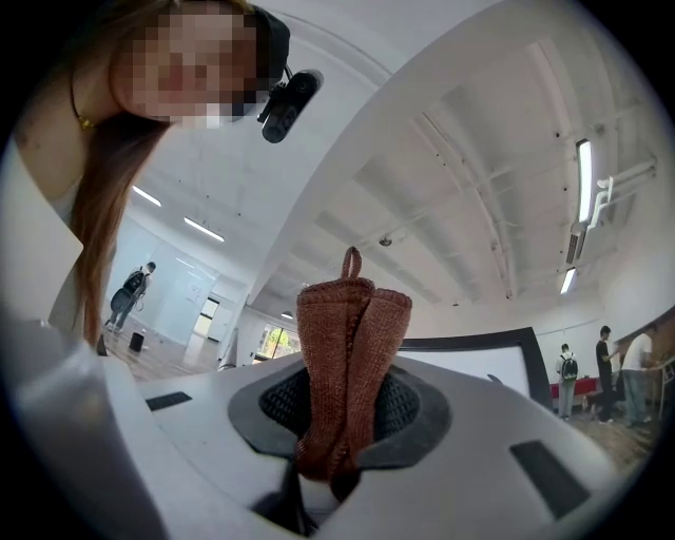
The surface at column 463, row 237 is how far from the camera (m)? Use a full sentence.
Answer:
Seen from the camera, the surface at column 463, row 237 lies at a depth of 2.63 meters.
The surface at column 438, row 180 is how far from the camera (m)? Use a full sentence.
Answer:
Seen from the camera, the surface at column 438, row 180 lies at a depth of 1.95 meters.
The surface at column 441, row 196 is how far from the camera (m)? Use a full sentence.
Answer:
Seen from the camera, the surface at column 441, row 196 lies at a depth of 2.15 meters.
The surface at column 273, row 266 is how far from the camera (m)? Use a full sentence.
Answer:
Seen from the camera, the surface at column 273, row 266 lies at a depth of 2.43 meters.
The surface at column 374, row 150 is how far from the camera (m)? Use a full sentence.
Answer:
Seen from the camera, the surface at column 374, row 150 lies at a depth of 0.74 meters.
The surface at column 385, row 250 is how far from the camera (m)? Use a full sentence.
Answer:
Seen from the camera, the surface at column 385, row 250 lies at a depth of 3.85 meters.
